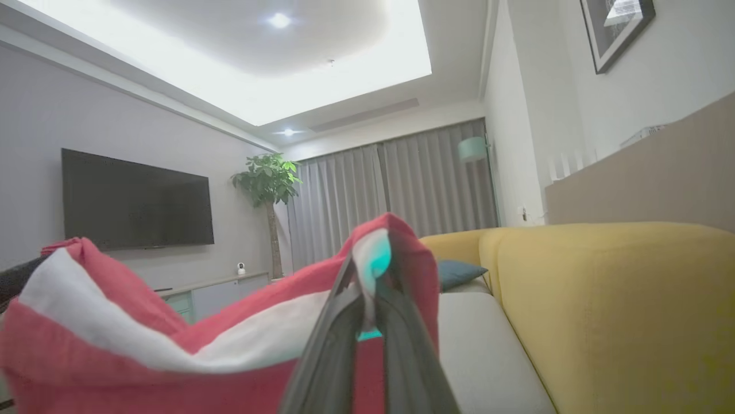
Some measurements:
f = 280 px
d(the spot at column 155, row 186, the spot at column 517, row 185) (m) = 3.09
d(the spot at column 302, row 133, the spot at column 455, row 370) (m) = 4.01
d(the spot at column 350, row 159, the spot at column 223, row 144) (m) = 1.71
camera depth of the spot at column 455, row 370 (m) = 0.71
the spot at column 223, row 144 vs the spot at column 302, row 133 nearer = spot at column 223, row 144
